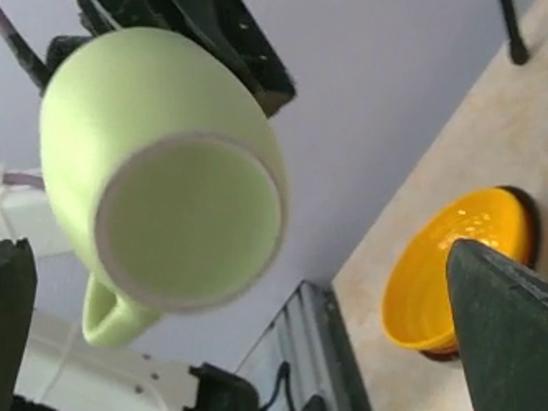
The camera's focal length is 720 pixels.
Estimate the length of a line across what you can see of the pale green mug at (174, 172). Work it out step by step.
True size ≈ 7.0 cm
Endpoints: (51, 205), (278, 146)
Size in the image = √((278 - 51)² + (205 - 146)²) = 235 px
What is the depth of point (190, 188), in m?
0.196
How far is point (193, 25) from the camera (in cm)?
32.8
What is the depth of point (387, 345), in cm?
65.4
